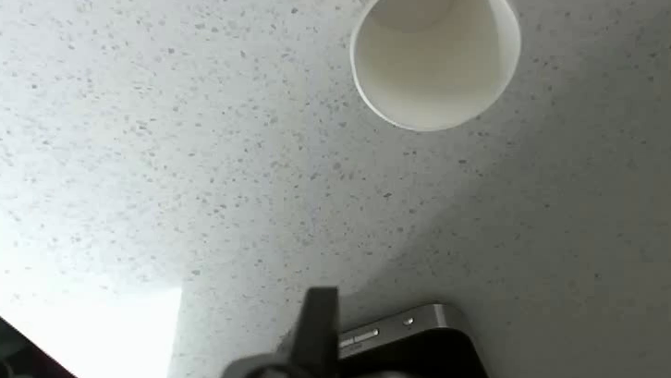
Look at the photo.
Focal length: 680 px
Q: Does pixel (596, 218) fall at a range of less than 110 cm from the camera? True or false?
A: true
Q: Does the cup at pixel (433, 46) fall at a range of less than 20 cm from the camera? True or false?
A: false
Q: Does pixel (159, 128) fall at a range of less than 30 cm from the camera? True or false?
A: false
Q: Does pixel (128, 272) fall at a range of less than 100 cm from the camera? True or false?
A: true
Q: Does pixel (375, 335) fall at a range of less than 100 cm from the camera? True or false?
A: true
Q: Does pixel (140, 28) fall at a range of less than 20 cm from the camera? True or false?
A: false
